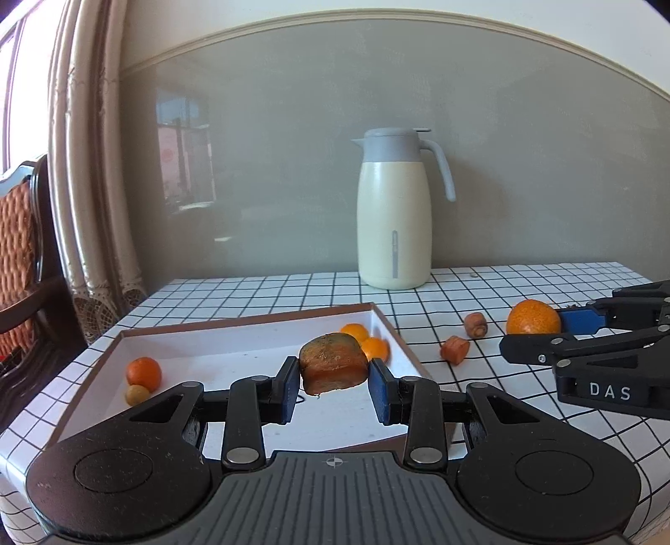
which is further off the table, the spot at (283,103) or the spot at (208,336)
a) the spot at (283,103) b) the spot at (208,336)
a
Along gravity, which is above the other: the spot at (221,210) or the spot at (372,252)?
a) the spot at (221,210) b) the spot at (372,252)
a
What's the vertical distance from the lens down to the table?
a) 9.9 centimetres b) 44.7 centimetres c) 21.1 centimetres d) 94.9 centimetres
c
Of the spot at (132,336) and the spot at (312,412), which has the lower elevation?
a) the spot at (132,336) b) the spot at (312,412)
b
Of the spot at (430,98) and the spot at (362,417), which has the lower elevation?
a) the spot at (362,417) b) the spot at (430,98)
a
